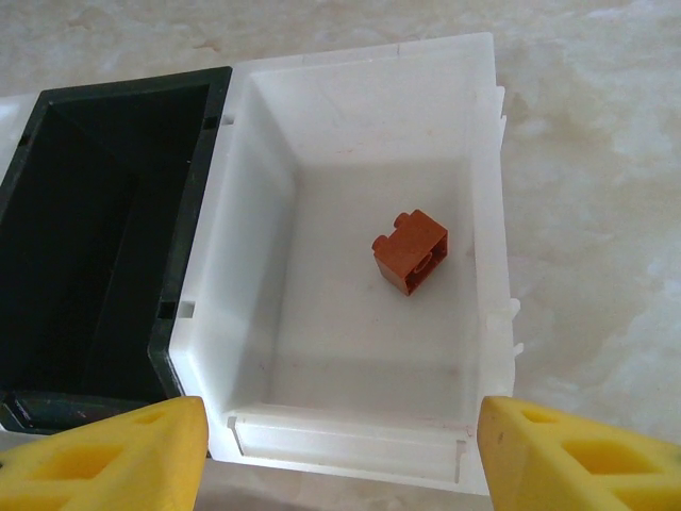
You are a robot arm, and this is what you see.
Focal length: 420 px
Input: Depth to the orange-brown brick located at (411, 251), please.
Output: About 195 mm
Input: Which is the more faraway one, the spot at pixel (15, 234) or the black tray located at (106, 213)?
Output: The black tray located at (106, 213)
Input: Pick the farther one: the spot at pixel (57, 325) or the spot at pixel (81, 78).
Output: The spot at pixel (81, 78)
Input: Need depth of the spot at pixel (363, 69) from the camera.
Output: About 188 mm
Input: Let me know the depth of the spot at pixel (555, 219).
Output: About 219 mm
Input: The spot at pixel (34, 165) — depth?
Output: About 220 mm
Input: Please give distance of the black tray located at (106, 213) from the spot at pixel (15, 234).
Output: About 61 mm
